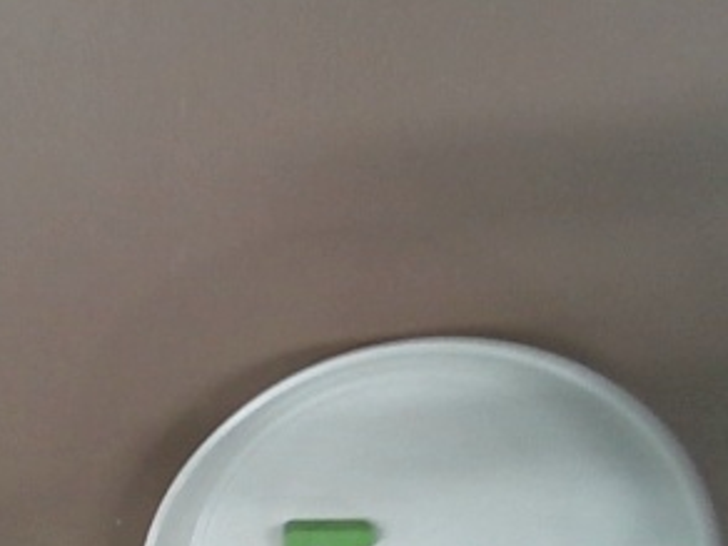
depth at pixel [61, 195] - 31 cm.
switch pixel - Can't see any switch.
